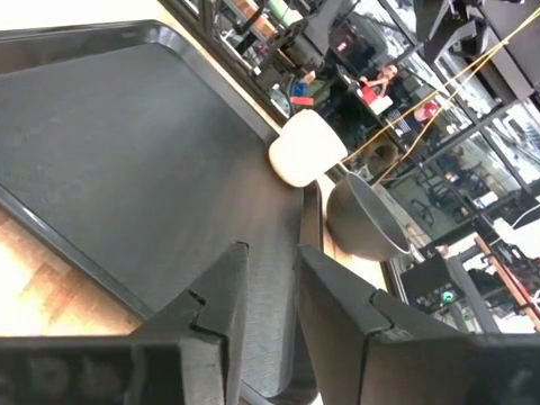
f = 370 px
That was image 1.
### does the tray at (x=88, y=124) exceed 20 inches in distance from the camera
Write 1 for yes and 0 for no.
0

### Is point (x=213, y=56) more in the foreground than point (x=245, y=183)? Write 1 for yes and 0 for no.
0

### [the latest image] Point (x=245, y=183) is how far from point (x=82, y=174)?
The distance from point (x=82, y=174) to point (x=245, y=183) is 8.9 inches.

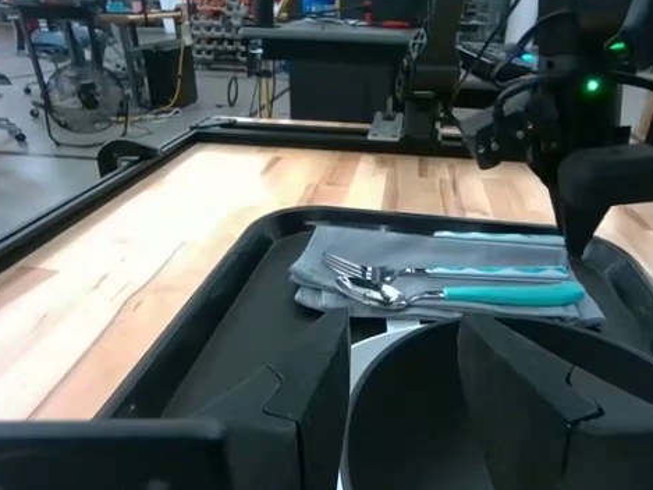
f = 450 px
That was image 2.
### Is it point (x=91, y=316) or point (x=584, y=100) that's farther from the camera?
Checking point (x=91, y=316) against point (x=584, y=100), the farther from the camera turns out to be point (x=91, y=316).

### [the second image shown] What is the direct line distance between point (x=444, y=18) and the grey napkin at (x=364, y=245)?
The real-world distance between point (x=444, y=18) and the grey napkin at (x=364, y=245) is approximately 14.3 inches.

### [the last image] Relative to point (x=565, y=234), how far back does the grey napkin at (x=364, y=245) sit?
Along the optical axis, the grey napkin at (x=364, y=245) is offset behind point (x=565, y=234) by 3.2 inches.

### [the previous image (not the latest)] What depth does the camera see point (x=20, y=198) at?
The camera sees point (x=20, y=198) at a depth of 8.1 inches.

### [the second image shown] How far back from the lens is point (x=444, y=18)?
Point (x=444, y=18) is at a depth of 23.1 inches.

